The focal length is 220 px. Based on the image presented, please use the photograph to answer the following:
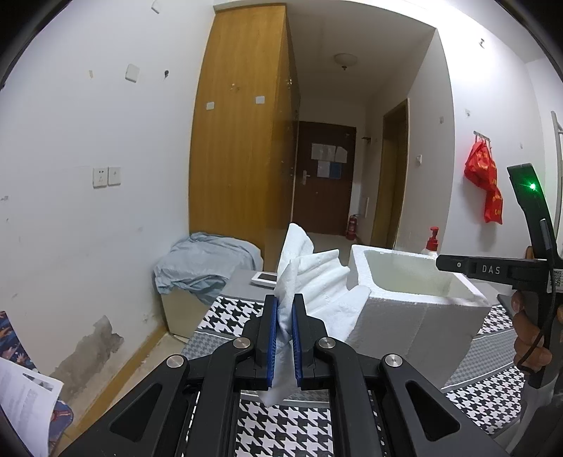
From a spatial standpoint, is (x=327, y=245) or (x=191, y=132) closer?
(x=191, y=132)

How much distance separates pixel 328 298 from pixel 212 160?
4.776ft

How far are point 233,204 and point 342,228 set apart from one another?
2897 mm

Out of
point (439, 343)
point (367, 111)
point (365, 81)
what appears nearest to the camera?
point (439, 343)

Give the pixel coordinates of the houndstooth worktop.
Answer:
[282, 432]

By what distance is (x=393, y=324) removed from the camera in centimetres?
18.5

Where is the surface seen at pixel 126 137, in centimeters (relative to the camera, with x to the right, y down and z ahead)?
(-74.0, -50.8, 72.8)

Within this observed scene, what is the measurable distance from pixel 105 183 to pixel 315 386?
3.409 feet

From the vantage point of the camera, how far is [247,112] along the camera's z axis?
4.049 ft

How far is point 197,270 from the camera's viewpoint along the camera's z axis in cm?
109.7

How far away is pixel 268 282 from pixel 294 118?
281.7cm

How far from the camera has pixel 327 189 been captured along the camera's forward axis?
3.777m

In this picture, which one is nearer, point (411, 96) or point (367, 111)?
point (411, 96)

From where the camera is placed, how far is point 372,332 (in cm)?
19.3

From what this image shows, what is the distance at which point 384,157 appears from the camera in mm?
2481

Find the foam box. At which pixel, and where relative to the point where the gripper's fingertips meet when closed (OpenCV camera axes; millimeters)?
[415,309], offset (130, 29, 46)

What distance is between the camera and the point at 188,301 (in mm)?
1081

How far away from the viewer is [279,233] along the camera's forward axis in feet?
7.784

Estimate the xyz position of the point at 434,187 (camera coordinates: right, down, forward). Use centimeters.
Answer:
(118.6, -44.8, 136.1)

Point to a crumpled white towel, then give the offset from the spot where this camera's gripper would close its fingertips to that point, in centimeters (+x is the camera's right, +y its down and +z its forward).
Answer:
(310, 278), offset (1.8, -1.2, 1.2)
